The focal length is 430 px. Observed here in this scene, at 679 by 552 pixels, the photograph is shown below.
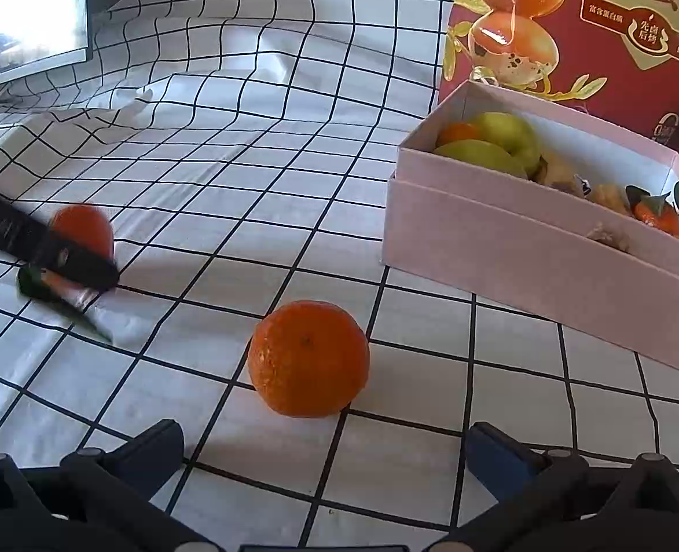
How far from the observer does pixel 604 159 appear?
30.5cm

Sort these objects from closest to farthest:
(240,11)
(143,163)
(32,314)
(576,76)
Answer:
(32,314)
(576,76)
(143,163)
(240,11)

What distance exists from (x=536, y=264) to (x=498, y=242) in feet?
0.069

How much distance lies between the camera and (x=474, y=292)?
0.214 m

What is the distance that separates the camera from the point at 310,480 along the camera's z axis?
136 millimetres

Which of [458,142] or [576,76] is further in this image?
[576,76]

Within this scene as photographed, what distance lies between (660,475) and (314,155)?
0.326 meters

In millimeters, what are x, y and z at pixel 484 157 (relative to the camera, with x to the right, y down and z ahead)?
(78, -65, 220)

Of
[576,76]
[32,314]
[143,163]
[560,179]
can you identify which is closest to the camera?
[32,314]

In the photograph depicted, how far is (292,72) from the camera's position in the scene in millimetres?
404

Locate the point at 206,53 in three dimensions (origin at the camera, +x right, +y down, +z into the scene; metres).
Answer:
(-0.147, -0.257, 0.431)

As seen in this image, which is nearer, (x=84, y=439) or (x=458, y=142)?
(x=84, y=439)

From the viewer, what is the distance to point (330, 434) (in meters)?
0.151

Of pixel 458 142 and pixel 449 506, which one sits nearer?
pixel 449 506

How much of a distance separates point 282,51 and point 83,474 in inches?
17.15

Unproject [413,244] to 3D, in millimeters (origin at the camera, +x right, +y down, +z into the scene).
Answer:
(37, -16, 215)

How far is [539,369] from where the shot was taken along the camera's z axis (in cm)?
17.7

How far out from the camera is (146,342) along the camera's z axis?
18.3 centimetres

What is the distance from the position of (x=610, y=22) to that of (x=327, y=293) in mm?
318

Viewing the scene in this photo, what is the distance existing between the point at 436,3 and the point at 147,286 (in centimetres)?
40.2

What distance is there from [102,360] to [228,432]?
0.244 ft

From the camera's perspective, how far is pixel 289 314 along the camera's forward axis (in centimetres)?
14.6

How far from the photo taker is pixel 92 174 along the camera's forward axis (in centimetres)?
33.1
